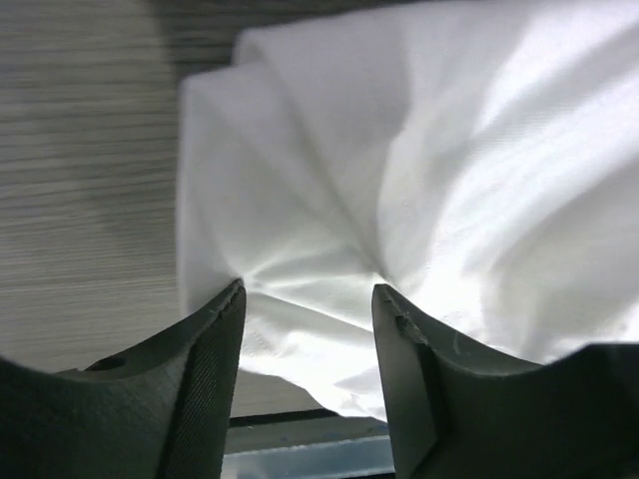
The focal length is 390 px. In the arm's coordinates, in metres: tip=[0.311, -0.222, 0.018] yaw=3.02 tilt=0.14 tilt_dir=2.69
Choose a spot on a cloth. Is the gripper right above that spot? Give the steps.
Cloth: pixel (440, 150)
Going straight down, the gripper lands at: (311, 285)
Error right in the image: about 0.036 m
Error up in the image: about 0.060 m
Image right, in the arm's axes = (cos(yaw), sin(yaw)) = (cos(3.02), sin(3.02)) = (-0.993, 0.121)
Image up, in the arm's axes = (-sin(yaw), cos(yaw)) = (-0.121, -0.993)
Move = error right * image right + error up * image up = 0.036 * (-0.993, 0.121) + 0.060 * (-0.121, -0.993) = (-0.043, -0.055) m
Target = tip + move = (0.311, -0.222) + (-0.043, -0.055) = (0.268, -0.277) m
Distance to move = sqrt((-0.043)^2 + (-0.055)^2) = 0.070 m
Lined up (within 0.02 m)? 0.070 >= 0.02, so no
